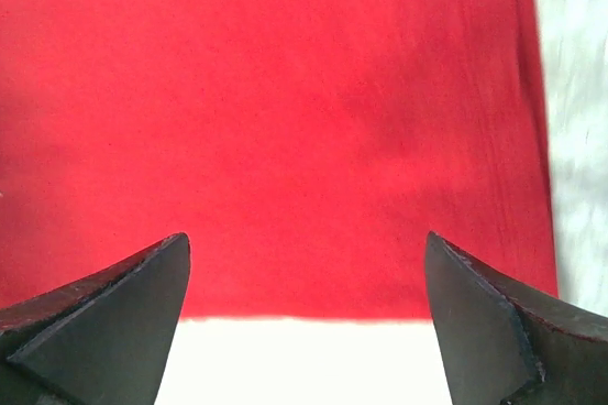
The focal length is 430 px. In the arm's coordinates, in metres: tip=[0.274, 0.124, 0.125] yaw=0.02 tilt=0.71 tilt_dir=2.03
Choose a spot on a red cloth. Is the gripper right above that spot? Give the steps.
Red cloth: at (305, 99)
Where the gripper would land: (377, 180)
Gap right in the picture ≈ -0.043 m
Gap up in the picture ≈ 0.045 m
Picture right, in the arm's axes = (cos(yaw), sin(yaw)) = (cos(0.02), sin(0.02)) = (1.000, 0.020)
Picture up, in the arm's axes = (-sin(yaw), cos(yaw)) = (-0.020, 1.000)
Move = gap right * picture right + gap up * picture up = -0.043 * (1.000, 0.020) + 0.045 * (-0.020, 1.000) = (-0.044, 0.044) m
New position = tip + move = (0.274, 0.124) + (-0.044, 0.044) = (0.230, 0.168) m
Distance to move = sqrt((-0.044)^2 + 0.044^2) = 0.062 m
Lined up (within 0.02 m)? 0.062 >= 0.02, so no
